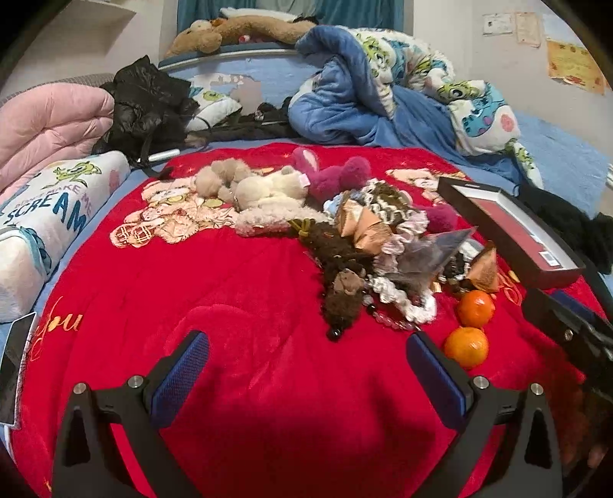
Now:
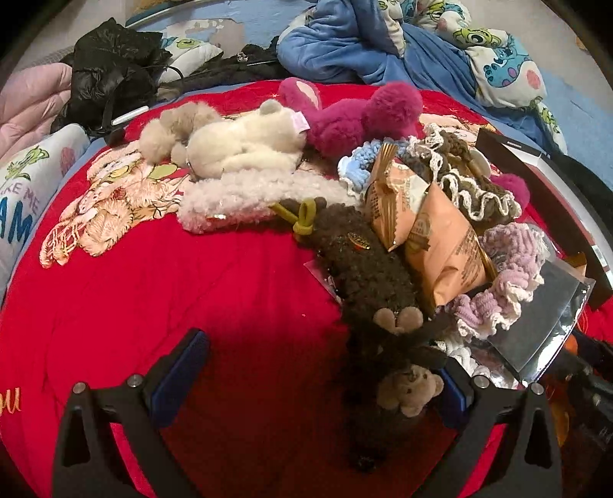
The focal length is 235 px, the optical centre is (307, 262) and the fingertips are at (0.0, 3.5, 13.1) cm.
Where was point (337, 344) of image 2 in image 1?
[319, 284]
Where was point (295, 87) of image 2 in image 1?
[302, 156]
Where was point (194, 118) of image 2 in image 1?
[235, 170]
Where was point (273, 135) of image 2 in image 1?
[289, 187]
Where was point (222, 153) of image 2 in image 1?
[259, 195]
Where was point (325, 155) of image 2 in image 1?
[317, 199]
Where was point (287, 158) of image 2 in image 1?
[296, 201]
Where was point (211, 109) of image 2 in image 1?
[245, 165]
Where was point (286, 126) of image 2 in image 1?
[296, 182]
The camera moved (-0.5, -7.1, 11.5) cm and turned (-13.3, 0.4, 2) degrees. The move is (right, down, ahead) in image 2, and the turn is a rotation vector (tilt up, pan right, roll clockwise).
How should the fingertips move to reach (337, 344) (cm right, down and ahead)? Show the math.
In image 1: (319, 284)
Lens distortion: small
Corrected for the turn = (319, 284) rotated by (13.3, -0.4, -2) degrees = (317, 229)
Parallax in y = 229 - 344 = -115 px
Pixels from centre = 229 - 262 = -33 px
Depth = (focal length * move down - pixels from centre * move ahead) / parallax = (235 * (-7.1) - (-33) * 11.5) / (-115) = (-1668.5 - (-379.5)) / (-115) = -1289 / (-115) = 11.2 cm
Right of the camera: about 1.5 cm
Down from the camera: about 4.1 cm
Offset = (right, down, depth) - fingertips = (1.5, 4.1, 11.2) - (0.0, 3.5, 13.1) = (1.5, 0.6, -1.9) cm
Between the fingers? yes
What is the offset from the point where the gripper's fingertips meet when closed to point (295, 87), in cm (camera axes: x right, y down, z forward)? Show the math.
In image 1: (302, 156)
Lens distortion: too large to triangulate
Depth by eye: about 20.7 cm
Right of the camera: about -1.3 cm
Down from the camera: about -19.3 cm
Offset = (right, down, depth) - fingertips = (-1.3, -19.3, 20.7) - (0.0, 3.5, 13.1) = (-1.3, -22.8, 7.6) cm
Between the fingers? no
